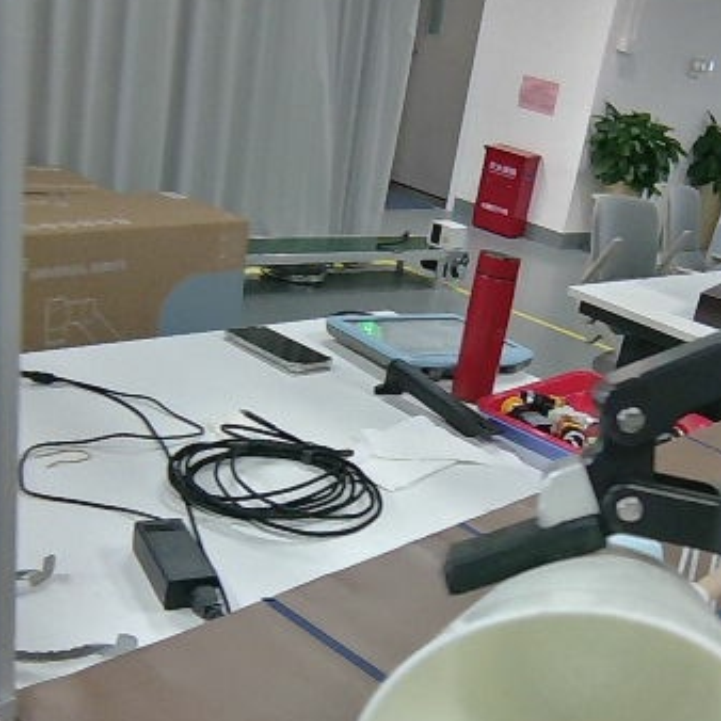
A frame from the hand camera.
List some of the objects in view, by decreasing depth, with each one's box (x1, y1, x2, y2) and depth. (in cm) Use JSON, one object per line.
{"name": "smartphone", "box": [226, 326, 331, 373], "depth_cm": 147.3}
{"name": "red bottle", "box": [452, 252, 520, 401], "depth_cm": 142.2}
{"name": "black coiled cable", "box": [169, 410, 382, 538], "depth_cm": 108.8}
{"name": "black power adapter", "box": [132, 518, 226, 619], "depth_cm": 86.0}

